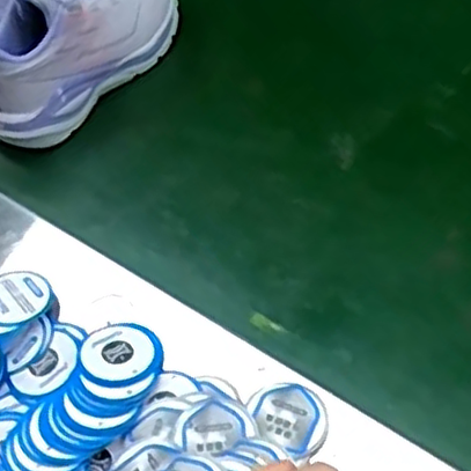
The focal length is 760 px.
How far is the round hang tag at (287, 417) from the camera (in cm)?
43.7
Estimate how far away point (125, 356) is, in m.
0.466
